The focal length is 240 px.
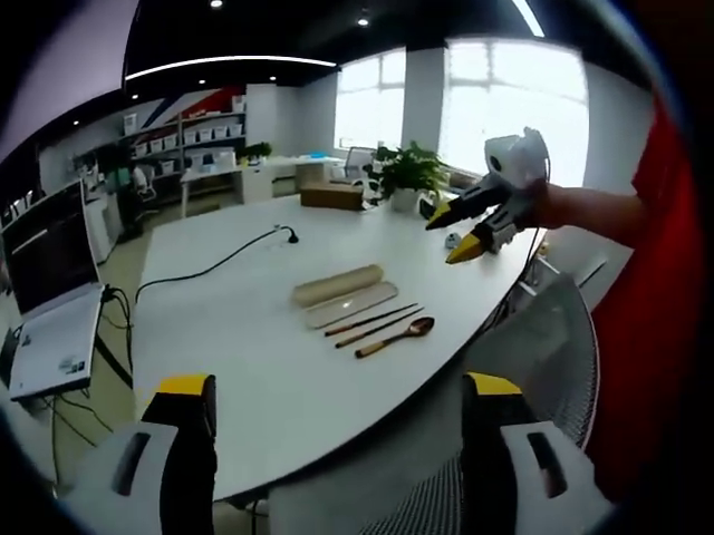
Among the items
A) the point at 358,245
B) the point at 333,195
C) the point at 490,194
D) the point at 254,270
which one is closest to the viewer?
the point at 490,194

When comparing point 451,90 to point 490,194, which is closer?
point 490,194

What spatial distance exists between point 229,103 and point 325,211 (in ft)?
17.667

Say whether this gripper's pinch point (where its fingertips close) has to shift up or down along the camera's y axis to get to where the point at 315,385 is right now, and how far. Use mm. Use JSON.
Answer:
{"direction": "down", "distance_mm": 135}

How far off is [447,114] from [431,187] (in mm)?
1974

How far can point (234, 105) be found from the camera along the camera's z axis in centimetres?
395.1

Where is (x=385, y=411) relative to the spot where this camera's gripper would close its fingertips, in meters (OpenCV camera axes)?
(0.056, 0.166, 0.185)

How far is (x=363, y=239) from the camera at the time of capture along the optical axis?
32.80 inches

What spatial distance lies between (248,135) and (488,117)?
4848 millimetres

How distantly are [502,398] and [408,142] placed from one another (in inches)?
127.29

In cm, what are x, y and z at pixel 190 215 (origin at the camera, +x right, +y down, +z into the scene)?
(-259.1, -87.5, 312.2)

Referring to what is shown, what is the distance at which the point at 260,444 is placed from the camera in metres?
0.245

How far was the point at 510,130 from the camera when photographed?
5.603 ft

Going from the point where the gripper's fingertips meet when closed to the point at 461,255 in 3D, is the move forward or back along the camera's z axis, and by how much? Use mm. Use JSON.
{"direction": "forward", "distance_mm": 136}

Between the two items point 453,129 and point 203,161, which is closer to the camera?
point 453,129

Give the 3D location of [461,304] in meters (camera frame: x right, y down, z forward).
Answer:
(0.278, 0.088, 0.541)

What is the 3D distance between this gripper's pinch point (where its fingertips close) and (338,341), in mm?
320

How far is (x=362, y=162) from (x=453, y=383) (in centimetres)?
312.5

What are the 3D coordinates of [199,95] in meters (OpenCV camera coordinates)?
(-3.534, -4.083, 3.507)

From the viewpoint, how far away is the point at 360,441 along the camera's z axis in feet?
0.903

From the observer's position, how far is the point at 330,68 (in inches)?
137.26

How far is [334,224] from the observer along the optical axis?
3.086 feet

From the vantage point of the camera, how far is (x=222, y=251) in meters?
0.706

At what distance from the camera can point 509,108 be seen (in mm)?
1597

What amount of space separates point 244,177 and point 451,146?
2599mm

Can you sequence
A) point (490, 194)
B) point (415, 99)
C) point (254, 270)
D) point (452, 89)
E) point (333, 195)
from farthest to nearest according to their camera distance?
1. point (415, 99)
2. point (452, 89)
3. point (333, 195)
4. point (254, 270)
5. point (490, 194)
